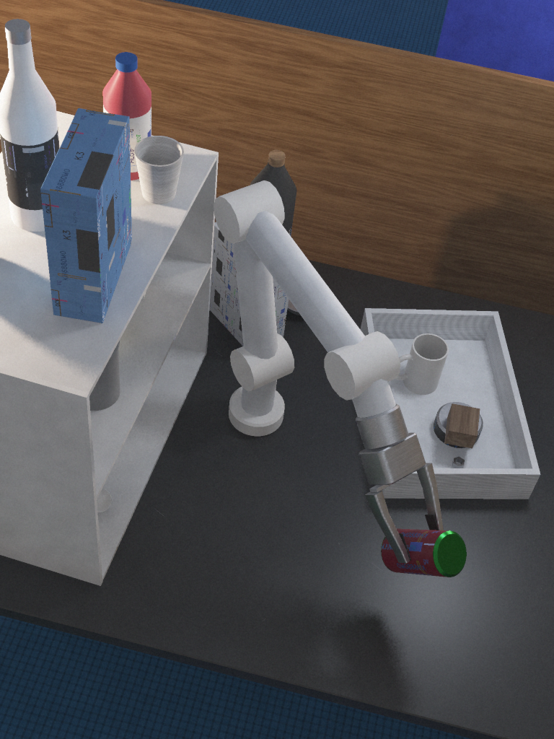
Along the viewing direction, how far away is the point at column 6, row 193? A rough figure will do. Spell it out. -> one hundred fifty-three centimetres
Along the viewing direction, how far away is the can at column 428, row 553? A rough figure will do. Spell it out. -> one hundred fifty-one centimetres
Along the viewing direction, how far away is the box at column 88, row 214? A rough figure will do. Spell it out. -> one hundred twenty-four centimetres
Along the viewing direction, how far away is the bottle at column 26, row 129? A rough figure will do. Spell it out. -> one hundred thirty-five centimetres
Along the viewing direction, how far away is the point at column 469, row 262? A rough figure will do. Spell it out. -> two hundred thirty-six centimetres
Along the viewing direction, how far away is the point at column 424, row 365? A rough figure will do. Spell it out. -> one hundred ninety-one centimetres
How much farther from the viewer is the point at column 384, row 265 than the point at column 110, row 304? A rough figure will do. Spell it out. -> one hundred two centimetres
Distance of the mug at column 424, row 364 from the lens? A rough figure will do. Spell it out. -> one hundred ninety centimetres
